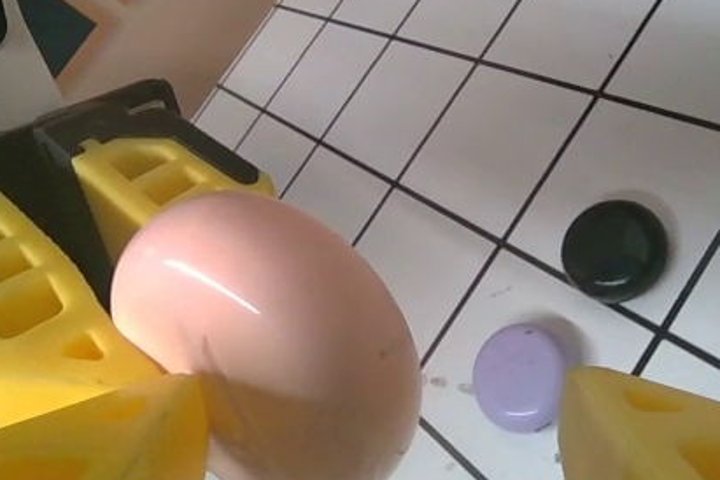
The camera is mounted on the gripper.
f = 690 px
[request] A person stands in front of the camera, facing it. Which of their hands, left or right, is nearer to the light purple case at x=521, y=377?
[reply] left
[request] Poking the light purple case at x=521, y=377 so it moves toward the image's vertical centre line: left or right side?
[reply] right
